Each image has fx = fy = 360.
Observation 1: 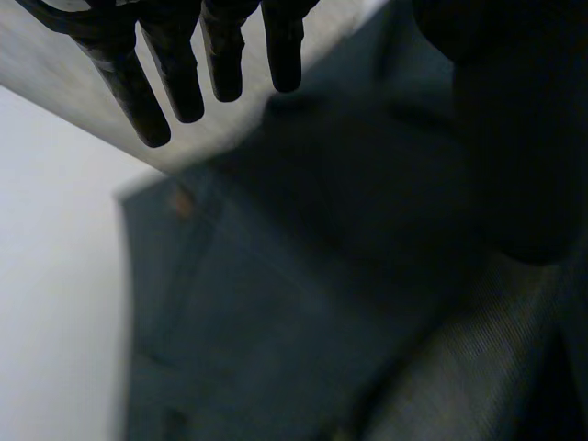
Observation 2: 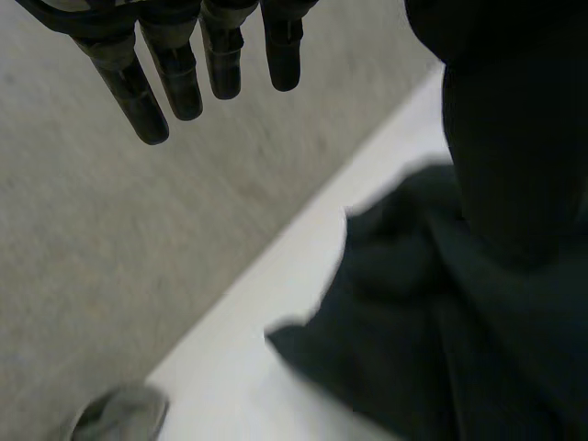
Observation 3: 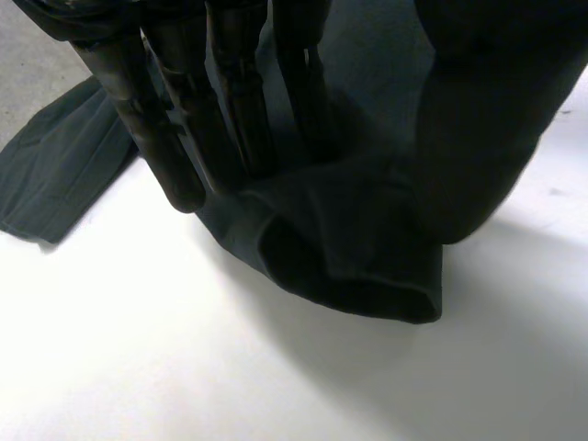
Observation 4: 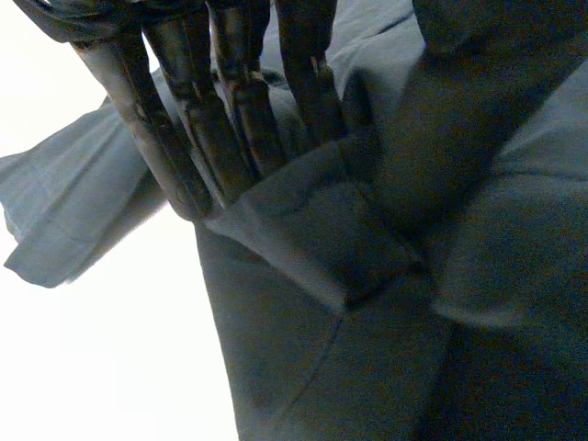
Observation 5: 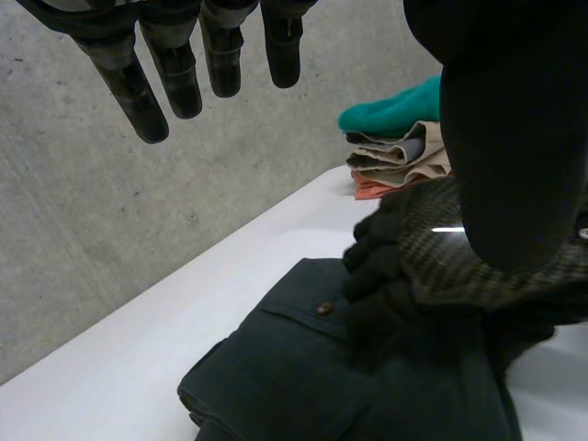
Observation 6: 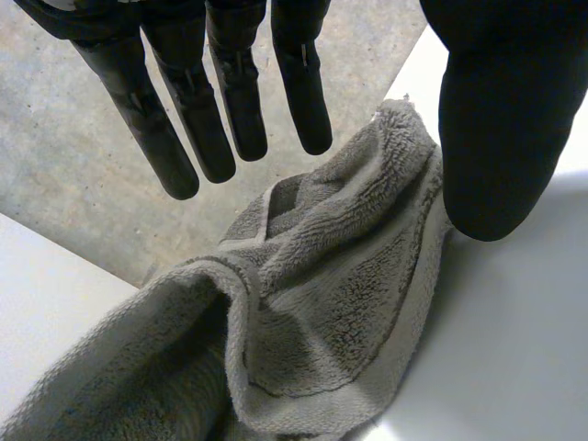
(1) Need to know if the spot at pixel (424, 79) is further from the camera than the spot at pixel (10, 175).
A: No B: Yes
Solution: A
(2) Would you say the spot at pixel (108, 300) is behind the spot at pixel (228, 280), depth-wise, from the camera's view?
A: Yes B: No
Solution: A
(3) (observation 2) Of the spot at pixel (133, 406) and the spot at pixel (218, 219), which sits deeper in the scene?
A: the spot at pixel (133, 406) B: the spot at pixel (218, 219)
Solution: B
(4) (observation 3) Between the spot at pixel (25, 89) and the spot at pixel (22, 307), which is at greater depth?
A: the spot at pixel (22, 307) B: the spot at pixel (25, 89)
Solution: B
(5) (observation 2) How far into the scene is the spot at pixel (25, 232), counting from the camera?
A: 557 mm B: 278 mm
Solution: A
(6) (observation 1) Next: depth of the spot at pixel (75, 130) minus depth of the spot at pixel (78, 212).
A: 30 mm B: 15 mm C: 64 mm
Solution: C
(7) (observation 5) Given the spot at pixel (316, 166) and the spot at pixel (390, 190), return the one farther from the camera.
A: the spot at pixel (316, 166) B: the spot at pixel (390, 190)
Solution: A
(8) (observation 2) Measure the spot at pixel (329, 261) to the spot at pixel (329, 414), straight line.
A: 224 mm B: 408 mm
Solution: A
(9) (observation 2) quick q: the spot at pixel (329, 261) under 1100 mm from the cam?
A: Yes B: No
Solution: A
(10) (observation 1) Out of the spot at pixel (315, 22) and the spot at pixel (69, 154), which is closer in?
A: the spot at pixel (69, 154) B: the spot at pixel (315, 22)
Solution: A
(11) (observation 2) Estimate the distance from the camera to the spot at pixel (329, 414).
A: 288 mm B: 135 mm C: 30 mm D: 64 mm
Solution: A
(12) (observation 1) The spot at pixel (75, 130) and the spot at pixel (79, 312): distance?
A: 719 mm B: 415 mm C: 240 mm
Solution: C
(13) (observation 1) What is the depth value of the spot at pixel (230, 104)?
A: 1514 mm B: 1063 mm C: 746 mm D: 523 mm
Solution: D
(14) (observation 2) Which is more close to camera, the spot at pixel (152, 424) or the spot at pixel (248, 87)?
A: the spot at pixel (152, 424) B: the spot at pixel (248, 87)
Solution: A
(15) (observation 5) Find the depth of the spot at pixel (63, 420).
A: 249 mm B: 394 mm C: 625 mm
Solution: B
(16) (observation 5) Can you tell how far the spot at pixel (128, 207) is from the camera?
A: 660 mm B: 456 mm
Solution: A
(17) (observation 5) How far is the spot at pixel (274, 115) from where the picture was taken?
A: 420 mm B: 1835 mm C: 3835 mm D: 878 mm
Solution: D
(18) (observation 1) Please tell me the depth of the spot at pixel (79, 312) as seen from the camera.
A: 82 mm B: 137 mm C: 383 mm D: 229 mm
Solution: C
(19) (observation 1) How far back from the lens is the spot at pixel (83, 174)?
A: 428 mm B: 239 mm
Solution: A
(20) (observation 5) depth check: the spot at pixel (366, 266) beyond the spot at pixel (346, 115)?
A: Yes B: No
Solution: B
